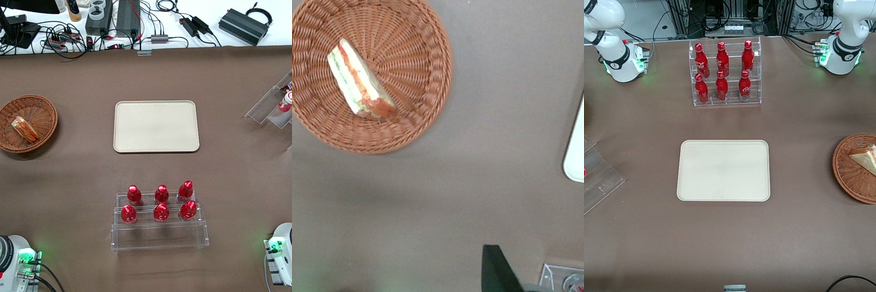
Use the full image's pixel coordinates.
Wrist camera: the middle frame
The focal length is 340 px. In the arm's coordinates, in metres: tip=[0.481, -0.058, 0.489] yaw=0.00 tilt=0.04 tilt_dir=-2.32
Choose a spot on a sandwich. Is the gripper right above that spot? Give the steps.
Sandwich: at (360, 79)
Where the gripper would land: (408, 119)
Gap right in the image: about -0.073 m
Gap up in the image: about 0.073 m
Image right, in the arm's axes = (cos(yaw), sin(yaw)) = (cos(0.00), sin(0.00)) = (1.000, 0.000)
Image up, in the arm's axes = (-sin(yaw), cos(yaw)) = (0.000, 1.000)
Move = gap right * image right + gap up * image up = -0.073 * (1.000, 0.000) + 0.073 * (0.000, 1.000) = (-0.073, 0.073) m
Goal = tip + move = (0.481, -0.058) + (-0.073, 0.073) = (0.408, 0.015) m
Length of the move = sqrt((-0.073)^2 + 0.073^2) = 0.103 m
Lined up (within 0.02 m)? 0.103 >= 0.02, so no
